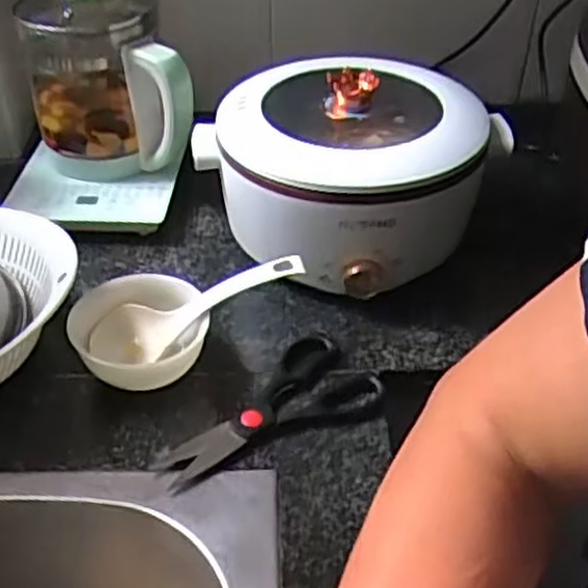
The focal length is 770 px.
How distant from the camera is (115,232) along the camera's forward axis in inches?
33.10

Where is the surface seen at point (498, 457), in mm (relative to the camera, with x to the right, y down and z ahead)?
(84, 68, 326)

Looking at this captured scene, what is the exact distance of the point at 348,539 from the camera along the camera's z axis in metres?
0.554

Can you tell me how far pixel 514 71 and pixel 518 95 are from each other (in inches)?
1.76

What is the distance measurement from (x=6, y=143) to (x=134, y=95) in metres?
0.246

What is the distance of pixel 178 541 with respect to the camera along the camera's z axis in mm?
584

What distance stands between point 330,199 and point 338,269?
0.077 meters

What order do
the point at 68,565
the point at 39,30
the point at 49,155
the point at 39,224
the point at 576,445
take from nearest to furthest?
1. the point at 576,445
2. the point at 68,565
3. the point at 39,224
4. the point at 39,30
5. the point at 49,155

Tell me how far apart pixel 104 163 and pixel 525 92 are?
572 mm

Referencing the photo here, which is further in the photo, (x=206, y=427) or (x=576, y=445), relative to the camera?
(x=206, y=427)

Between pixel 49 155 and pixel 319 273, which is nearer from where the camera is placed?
pixel 319 273

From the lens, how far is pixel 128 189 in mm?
856

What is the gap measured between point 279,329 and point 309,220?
104 millimetres

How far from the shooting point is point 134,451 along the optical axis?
2.025ft

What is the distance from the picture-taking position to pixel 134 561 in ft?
2.008

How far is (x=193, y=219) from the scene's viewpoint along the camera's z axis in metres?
0.859

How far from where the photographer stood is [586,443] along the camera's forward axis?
299 mm

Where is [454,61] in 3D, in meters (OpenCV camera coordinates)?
(0.209, -0.304, 1.017)

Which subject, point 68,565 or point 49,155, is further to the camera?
point 49,155

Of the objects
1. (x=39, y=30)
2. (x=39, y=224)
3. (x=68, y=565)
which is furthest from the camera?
(x=39, y=30)

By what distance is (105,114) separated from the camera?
0.878m

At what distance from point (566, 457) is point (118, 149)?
2.189ft

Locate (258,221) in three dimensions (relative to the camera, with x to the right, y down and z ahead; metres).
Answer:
(-0.034, -0.069, 0.728)
